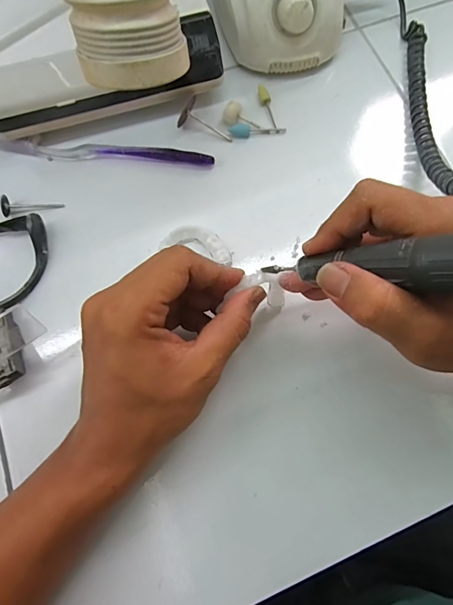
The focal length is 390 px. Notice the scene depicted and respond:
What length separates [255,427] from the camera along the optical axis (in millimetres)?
279

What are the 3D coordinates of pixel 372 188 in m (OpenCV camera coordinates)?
(0.074, -0.057, 0.187)

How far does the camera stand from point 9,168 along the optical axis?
346 mm

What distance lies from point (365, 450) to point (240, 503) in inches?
3.62

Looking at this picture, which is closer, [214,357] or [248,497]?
[214,357]

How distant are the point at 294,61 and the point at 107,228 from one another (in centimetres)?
22.2

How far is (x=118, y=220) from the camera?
0.325 meters

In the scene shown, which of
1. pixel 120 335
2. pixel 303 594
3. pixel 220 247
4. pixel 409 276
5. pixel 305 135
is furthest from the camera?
pixel 303 594

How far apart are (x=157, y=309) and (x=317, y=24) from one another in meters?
0.284

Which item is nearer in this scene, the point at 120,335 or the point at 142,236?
the point at 120,335

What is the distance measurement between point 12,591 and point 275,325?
20.7 cm

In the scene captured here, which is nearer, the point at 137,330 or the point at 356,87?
the point at 137,330

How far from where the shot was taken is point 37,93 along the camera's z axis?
0.992ft

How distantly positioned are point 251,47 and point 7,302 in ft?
0.951

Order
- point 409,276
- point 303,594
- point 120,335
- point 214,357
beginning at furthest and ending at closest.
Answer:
point 303,594, point 214,357, point 120,335, point 409,276

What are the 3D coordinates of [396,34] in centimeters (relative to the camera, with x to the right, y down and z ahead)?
(16.9, -26.7, 35.7)

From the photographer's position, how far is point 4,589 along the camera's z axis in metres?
0.214

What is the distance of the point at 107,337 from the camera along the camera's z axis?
0.694ft

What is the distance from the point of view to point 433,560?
43.7 cm

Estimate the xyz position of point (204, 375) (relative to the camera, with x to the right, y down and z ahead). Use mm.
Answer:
(-11, 41, 230)

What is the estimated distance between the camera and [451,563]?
0.433m

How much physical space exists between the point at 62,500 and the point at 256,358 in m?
0.143

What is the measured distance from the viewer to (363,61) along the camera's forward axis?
353 mm
